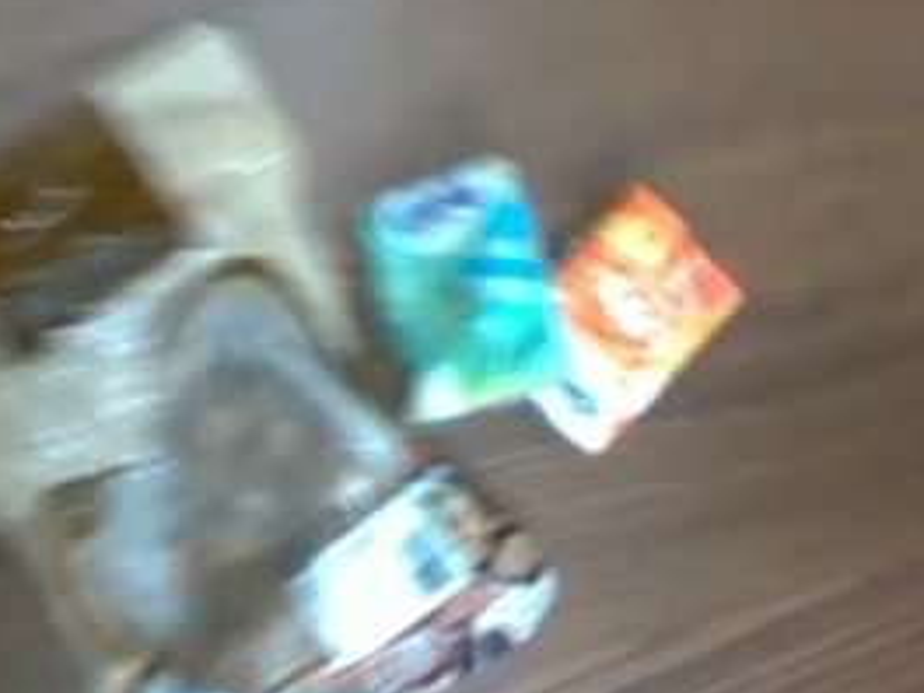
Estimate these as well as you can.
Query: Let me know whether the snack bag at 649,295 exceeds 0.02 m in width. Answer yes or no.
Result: yes
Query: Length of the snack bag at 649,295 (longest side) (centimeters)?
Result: 7.8 cm
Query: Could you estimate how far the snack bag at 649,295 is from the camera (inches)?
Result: 15.2 in
